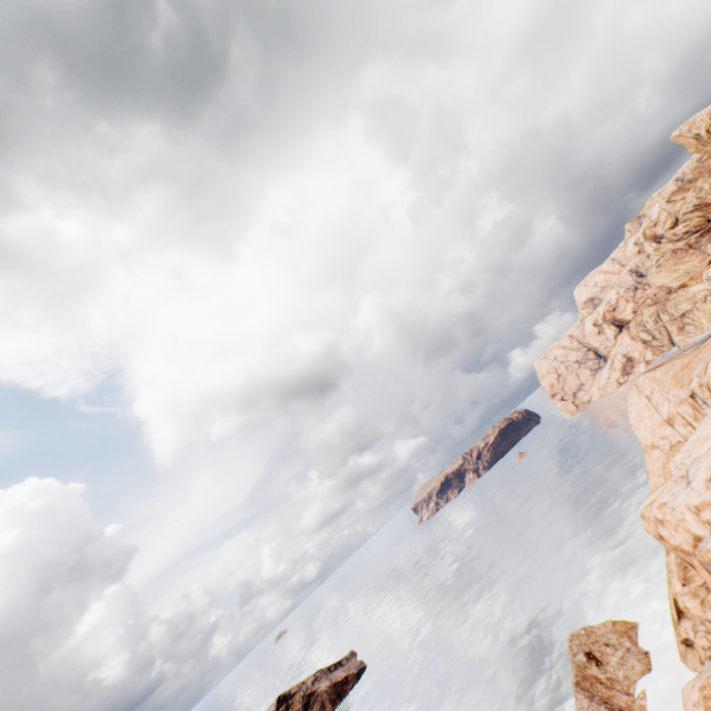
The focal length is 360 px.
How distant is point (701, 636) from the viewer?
30.4 meters

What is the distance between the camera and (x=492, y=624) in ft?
201

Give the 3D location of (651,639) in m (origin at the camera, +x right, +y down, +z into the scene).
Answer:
(30.19, 28.94, 36.25)

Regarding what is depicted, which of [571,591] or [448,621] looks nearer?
[571,591]

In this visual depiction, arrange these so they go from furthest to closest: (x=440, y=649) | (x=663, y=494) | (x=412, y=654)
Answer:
(x=412, y=654) > (x=440, y=649) > (x=663, y=494)

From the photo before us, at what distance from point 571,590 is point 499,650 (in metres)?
14.2

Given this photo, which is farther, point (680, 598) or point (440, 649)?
point (440, 649)

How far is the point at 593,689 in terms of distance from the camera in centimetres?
3462

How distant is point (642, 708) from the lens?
102 feet

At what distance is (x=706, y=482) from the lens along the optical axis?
1263 cm

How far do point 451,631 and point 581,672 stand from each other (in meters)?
40.8

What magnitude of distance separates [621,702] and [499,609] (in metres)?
34.4

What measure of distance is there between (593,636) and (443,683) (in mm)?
30049

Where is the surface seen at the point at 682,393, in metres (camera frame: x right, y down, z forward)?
(24.86, 2.91, 27.02)

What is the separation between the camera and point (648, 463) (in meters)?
37.3

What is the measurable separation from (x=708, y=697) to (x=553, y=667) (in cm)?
2749

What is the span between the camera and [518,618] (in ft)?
188

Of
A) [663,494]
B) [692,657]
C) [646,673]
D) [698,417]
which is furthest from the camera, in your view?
[646,673]

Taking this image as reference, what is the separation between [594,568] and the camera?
53094mm

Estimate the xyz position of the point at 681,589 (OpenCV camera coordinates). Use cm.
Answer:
(3004, 2154, 3275)

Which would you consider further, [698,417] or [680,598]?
[680,598]

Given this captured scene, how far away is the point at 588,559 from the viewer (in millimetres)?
56219

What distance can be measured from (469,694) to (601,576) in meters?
25.2
